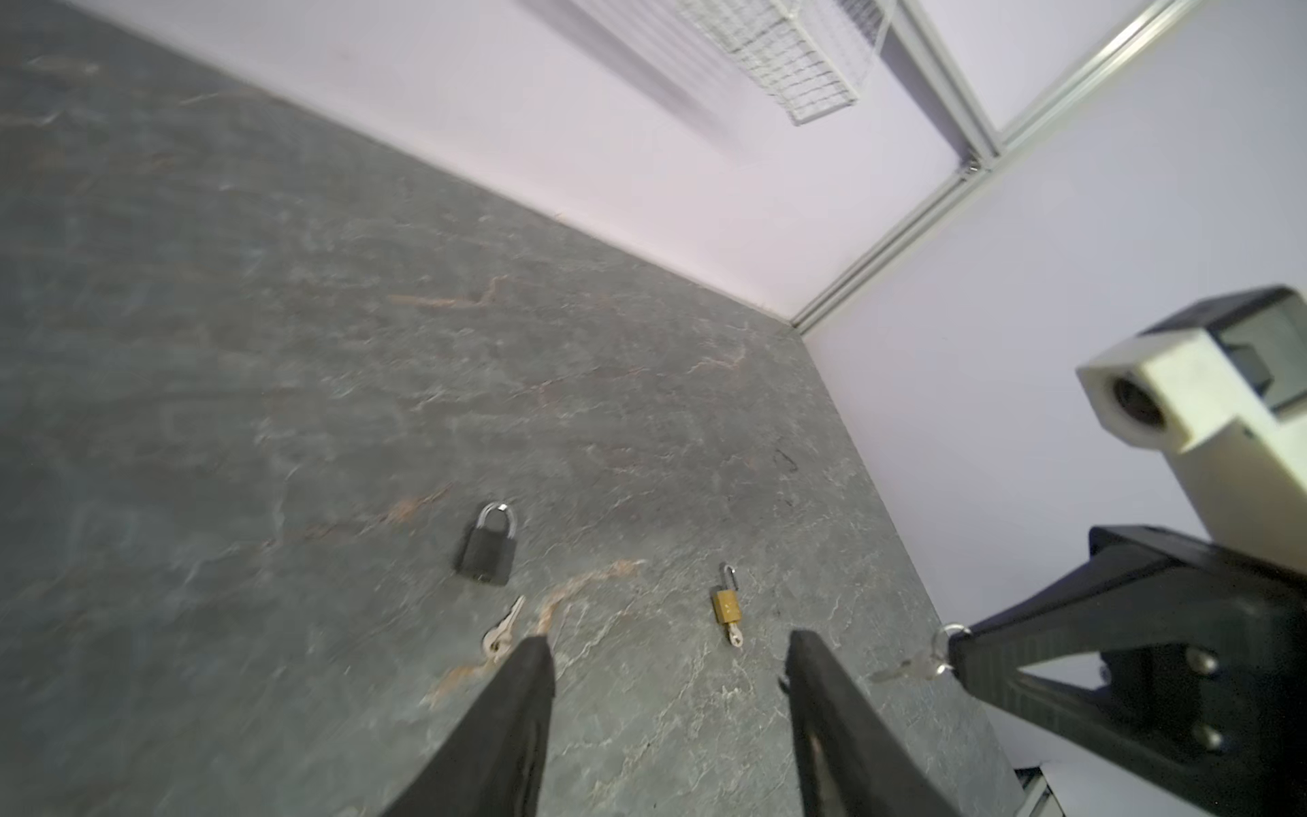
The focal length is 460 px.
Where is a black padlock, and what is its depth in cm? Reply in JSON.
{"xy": [492, 546], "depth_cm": 30.3}
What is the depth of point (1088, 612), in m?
0.154
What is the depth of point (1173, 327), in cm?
14.8
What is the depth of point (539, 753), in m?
0.089
